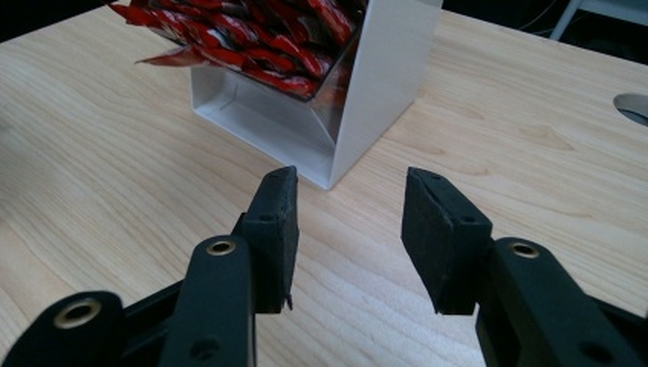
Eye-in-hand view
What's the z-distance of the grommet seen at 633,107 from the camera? 30 centimetres.
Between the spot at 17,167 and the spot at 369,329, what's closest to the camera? The spot at 369,329.
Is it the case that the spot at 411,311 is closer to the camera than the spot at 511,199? Yep.
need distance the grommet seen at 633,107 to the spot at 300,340 35 centimetres.
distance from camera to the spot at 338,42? 16 centimetres.
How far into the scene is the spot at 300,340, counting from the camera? 16 centimetres.
